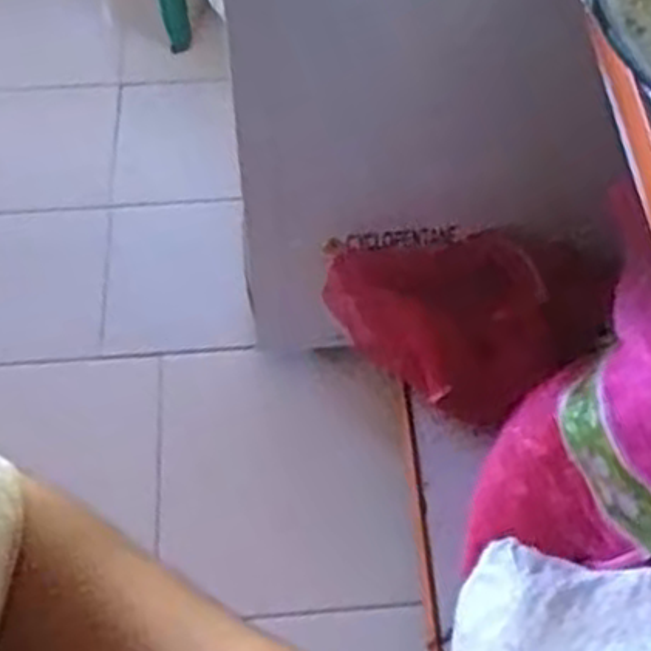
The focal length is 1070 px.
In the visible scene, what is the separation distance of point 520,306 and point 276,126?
1.249ft

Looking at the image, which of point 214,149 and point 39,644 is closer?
point 39,644

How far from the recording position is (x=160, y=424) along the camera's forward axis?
1.67 metres

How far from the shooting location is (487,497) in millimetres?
1209

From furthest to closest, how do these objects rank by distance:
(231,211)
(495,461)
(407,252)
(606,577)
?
(231,211) > (407,252) > (495,461) > (606,577)

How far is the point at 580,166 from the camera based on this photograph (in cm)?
122.5

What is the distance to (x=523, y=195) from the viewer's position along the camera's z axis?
1279 millimetres

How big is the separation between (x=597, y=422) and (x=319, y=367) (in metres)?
0.56

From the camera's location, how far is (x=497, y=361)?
1.38m

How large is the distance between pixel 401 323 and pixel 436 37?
1.382 feet

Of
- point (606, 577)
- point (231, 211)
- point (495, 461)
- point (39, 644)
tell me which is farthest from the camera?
point (231, 211)

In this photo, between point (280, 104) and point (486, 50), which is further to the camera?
point (280, 104)

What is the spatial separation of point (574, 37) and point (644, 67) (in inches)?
16.81

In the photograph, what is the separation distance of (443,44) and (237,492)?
79.8 centimetres

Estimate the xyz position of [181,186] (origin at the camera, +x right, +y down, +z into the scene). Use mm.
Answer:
(-245, -240, 1827)

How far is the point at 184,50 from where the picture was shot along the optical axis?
192.4 centimetres

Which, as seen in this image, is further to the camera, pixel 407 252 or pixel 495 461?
pixel 407 252

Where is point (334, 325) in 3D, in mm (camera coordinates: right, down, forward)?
(14, -2, 1493)

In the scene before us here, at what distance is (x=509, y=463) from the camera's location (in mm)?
1191

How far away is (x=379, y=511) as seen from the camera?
1553 mm

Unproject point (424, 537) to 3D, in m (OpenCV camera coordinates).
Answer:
(0.125, 0.261, 1.362)

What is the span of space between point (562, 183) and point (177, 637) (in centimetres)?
98.5

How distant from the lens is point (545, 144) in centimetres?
122.5
